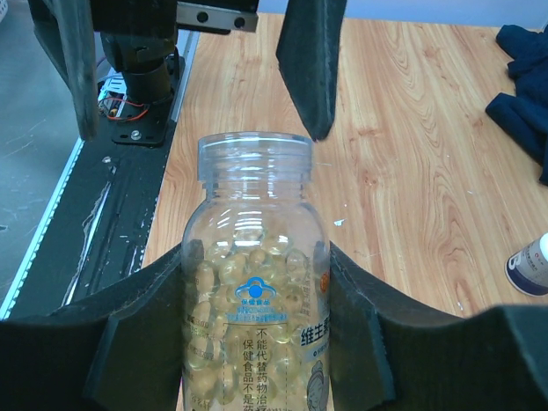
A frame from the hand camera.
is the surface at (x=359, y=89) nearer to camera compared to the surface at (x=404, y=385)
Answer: no
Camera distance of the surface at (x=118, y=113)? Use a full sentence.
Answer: The distance between the lens and the surface at (x=118, y=113) is 50.0 cm.
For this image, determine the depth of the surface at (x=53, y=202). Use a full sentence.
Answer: From the viewpoint of this photo, the surface at (x=53, y=202) is 41.2 cm away.
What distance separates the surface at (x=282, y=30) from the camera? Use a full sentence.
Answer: Along the camera's viewing axis, the surface at (x=282, y=30) is 17.6 cm out.
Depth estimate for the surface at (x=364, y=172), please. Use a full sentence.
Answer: From where the picture was taken, the surface at (x=364, y=172) is about 46.7 cm away.
